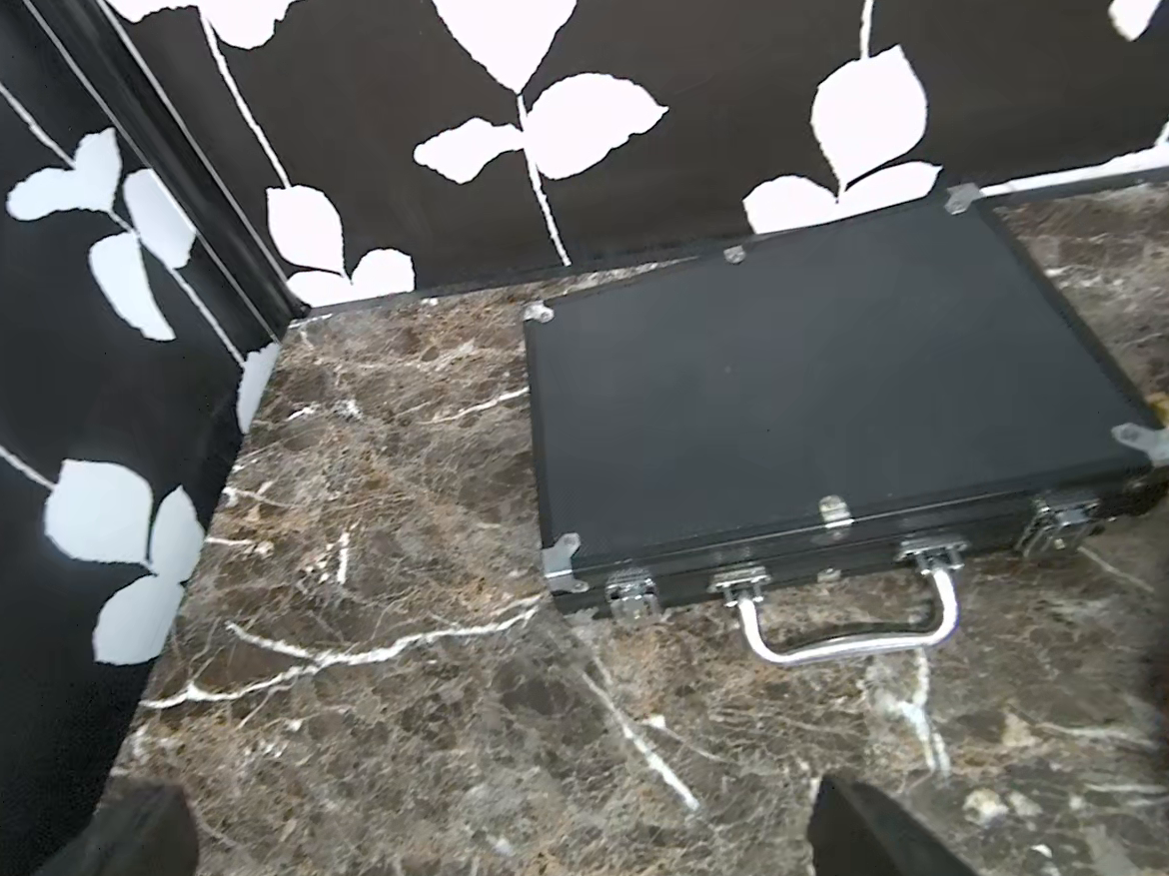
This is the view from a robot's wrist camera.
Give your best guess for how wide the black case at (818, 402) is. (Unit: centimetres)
21 centimetres
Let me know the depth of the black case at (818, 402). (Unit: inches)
14 inches
